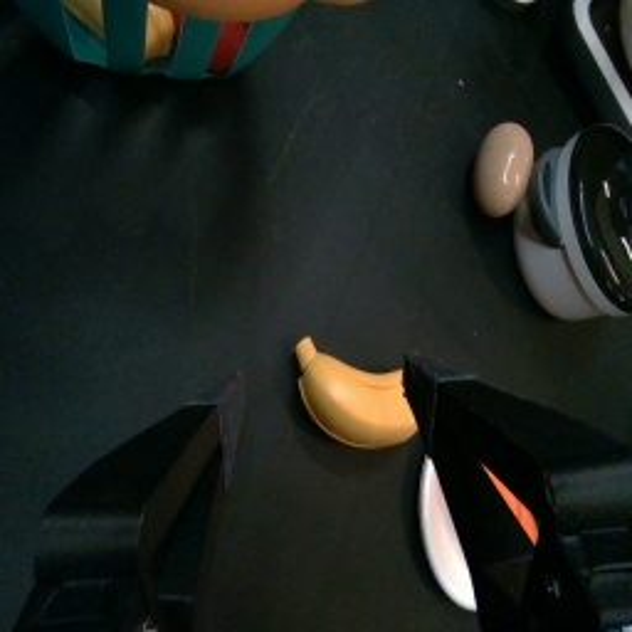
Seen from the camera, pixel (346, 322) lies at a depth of 241 mm.
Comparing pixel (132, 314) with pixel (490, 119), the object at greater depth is pixel (490, 119).
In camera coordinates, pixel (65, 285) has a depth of 188 mm.
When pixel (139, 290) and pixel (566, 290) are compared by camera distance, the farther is pixel (566, 290).
